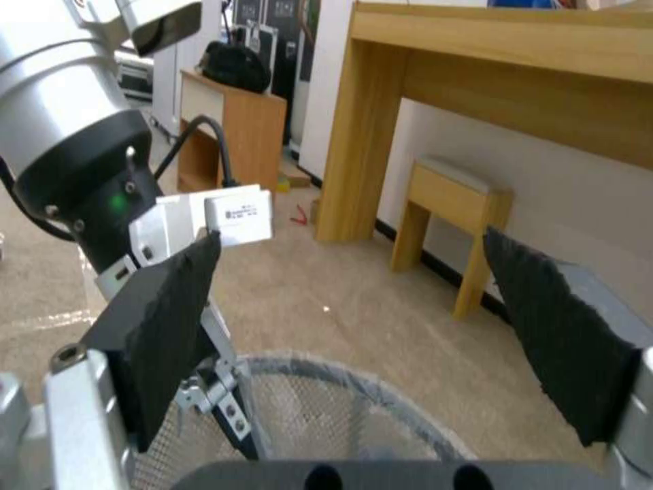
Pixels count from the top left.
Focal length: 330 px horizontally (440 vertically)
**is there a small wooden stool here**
Yes

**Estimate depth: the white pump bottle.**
I can't see the white pump bottle here.

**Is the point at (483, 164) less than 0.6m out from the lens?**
No

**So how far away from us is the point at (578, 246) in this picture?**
About 1.12m.

